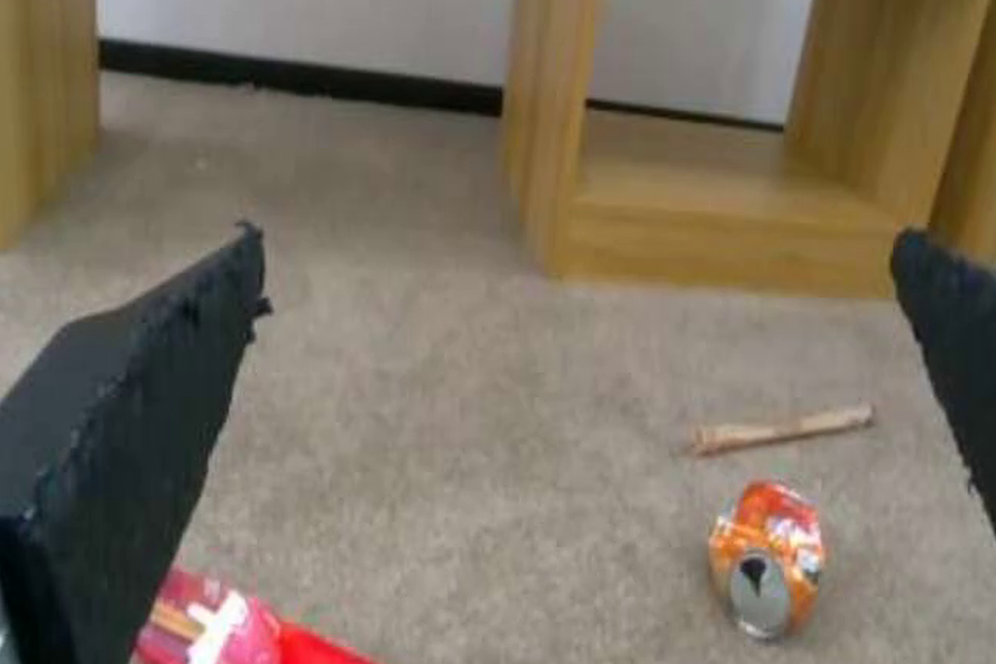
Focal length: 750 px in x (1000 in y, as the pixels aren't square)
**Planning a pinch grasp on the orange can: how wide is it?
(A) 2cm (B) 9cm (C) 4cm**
B

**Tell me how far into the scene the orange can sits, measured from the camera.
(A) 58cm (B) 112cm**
A

